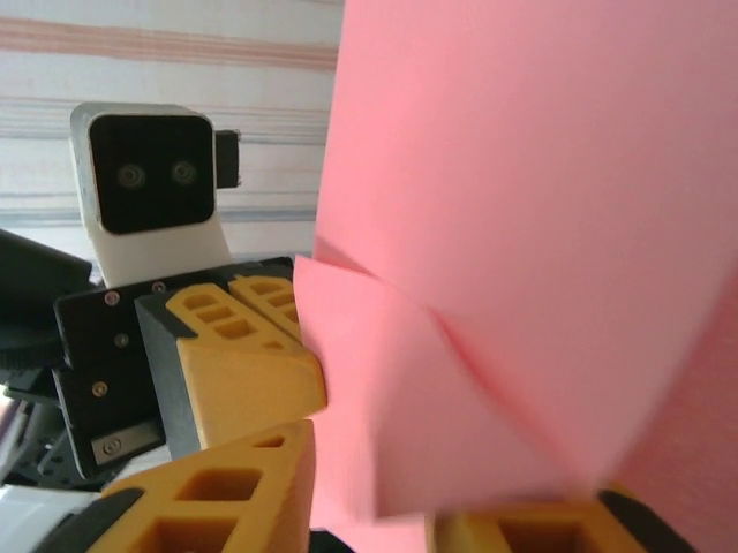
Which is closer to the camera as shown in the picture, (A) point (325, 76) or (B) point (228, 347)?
(B) point (228, 347)

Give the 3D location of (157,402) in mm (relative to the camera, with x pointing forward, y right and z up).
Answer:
(168, -78, -48)

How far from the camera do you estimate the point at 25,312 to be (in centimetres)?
19.7

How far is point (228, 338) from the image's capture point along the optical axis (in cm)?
13.1

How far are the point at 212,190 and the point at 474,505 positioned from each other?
15.4 cm

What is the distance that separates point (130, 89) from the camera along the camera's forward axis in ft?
1.90

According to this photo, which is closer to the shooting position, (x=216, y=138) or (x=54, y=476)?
(x=216, y=138)

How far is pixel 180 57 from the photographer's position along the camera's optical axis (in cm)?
58.2

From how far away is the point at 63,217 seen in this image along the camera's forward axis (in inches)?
24.07

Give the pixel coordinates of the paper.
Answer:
[519,230]

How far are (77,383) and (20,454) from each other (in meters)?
0.14

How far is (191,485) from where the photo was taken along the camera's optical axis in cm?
6.7

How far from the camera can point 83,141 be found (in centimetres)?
14.7

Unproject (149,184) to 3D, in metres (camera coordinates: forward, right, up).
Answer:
(0.162, -0.078, 0.032)

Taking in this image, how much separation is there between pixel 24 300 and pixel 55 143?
491 mm

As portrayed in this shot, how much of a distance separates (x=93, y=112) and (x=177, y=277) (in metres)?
0.06

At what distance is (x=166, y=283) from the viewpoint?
0.545 ft

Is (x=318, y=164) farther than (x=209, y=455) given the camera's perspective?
Yes
